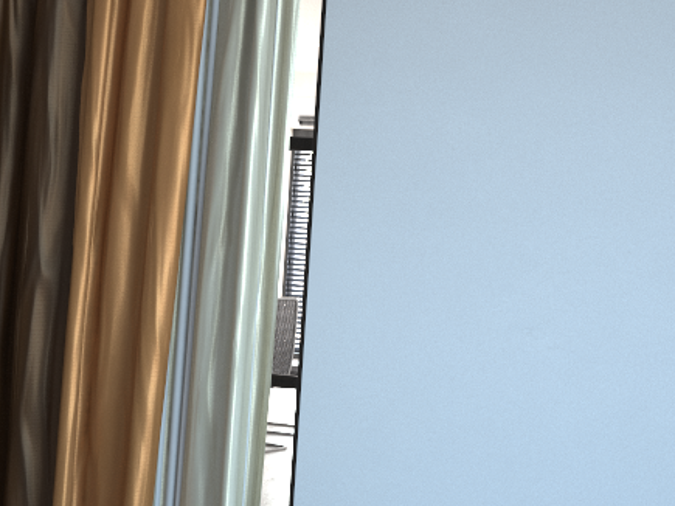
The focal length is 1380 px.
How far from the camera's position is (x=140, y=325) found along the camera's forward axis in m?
2.67

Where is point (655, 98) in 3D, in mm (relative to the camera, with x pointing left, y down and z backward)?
(-592, -288, -2560)

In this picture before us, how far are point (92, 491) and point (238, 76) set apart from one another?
0.87m

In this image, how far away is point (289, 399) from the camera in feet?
9.74

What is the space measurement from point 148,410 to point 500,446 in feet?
2.23

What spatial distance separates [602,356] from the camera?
258 centimetres

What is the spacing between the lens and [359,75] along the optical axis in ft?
8.88

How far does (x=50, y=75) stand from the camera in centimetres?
276

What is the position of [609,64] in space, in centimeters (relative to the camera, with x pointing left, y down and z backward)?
(-51, -35, -258)

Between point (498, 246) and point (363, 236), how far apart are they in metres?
0.27

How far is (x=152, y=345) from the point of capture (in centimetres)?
266

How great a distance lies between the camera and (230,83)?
2686 mm

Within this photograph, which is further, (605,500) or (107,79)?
(107,79)

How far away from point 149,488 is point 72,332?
34 cm

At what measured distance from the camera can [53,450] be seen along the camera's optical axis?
2.77 m

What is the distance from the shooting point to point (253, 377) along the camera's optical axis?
270 cm

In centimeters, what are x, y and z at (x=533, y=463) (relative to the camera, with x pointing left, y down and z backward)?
(-37, 40, -261)

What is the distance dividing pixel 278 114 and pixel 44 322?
2.06 feet

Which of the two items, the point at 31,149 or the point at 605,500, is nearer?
the point at 605,500

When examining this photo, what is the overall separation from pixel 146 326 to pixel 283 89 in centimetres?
53
